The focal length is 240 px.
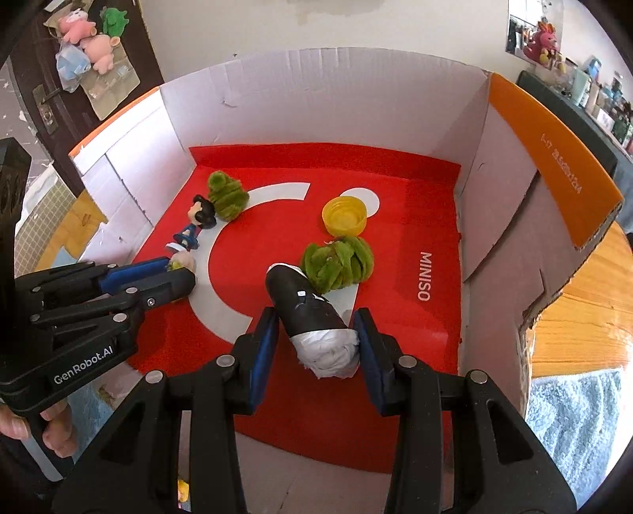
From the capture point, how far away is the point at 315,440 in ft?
0.300

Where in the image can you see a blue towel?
[573,426]

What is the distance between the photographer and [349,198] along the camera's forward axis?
168mm

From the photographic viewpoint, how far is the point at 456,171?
15.8 cm

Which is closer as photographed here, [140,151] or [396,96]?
[396,96]

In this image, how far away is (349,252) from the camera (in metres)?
0.124

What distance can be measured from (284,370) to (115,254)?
0.177m

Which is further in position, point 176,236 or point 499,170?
point 176,236

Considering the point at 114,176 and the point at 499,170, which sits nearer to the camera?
the point at 499,170

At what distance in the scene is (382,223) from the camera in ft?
0.542

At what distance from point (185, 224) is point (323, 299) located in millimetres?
151

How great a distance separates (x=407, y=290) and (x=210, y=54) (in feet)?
4.527

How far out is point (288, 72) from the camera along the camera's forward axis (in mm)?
142

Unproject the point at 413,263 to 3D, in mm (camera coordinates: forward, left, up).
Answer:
(145, -62, -6)

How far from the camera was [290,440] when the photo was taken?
0.303ft

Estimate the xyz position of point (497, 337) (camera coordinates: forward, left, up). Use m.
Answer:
(0.084, -0.084, -0.039)

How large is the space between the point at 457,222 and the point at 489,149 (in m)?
0.061

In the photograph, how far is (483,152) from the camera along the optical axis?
126mm
